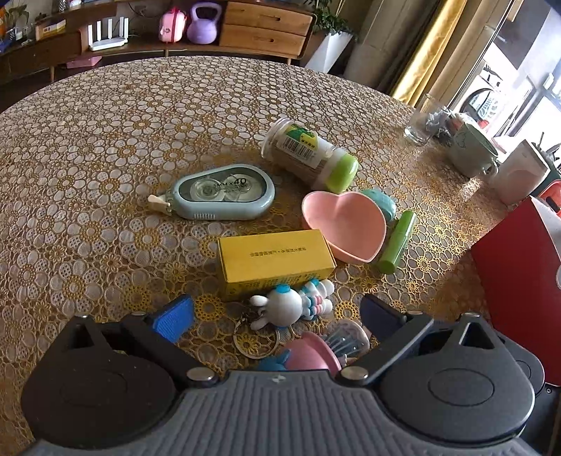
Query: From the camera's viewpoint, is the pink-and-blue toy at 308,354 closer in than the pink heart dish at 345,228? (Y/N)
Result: Y.
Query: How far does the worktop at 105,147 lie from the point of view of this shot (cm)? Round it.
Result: Looks like 21 centimeters.
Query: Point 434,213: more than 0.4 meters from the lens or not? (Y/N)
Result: N.
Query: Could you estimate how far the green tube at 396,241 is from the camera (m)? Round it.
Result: The green tube at 396,241 sits about 0.21 meters away.
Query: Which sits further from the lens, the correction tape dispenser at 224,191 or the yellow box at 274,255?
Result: It would be the correction tape dispenser.
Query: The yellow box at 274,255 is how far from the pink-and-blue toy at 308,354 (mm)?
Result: ~60 millimeters
